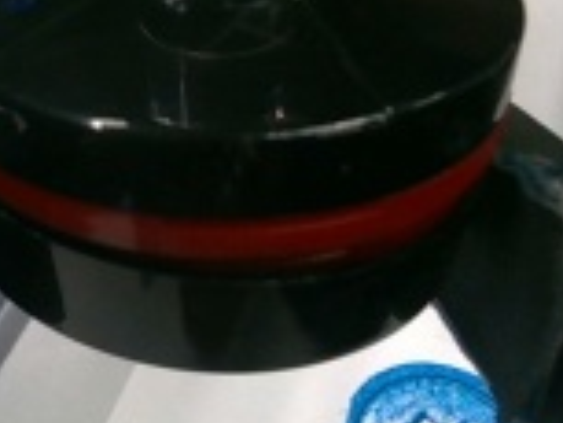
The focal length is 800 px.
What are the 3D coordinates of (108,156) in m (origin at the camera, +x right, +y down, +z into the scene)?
(-0.015, -0.005, 0.070)

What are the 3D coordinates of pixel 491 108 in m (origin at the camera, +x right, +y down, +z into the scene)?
(0.020, -0.010, 0.081)

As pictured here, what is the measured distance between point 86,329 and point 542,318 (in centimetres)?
4.7

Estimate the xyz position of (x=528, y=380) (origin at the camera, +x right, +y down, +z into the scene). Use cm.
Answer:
(2.5, 1.8, 8.9)

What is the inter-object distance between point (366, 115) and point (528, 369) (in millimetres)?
36

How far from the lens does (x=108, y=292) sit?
3.04 inches

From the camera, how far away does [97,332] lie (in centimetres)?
8.1

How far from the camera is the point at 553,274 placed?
85mm

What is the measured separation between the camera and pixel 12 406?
0.596ft

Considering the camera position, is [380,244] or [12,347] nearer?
[380,244]

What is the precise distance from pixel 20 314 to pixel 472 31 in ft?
0.495

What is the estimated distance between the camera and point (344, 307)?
0.265 ft

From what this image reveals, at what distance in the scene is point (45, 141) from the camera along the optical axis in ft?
0.231

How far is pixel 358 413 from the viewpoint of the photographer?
0.189 metres

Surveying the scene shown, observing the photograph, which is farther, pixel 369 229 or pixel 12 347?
pixel 12 347

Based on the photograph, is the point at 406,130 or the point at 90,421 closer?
the point at 406,130

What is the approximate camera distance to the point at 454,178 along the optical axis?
8.1 centimetres

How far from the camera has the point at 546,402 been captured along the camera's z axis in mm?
88

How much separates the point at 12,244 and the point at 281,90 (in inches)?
1.27
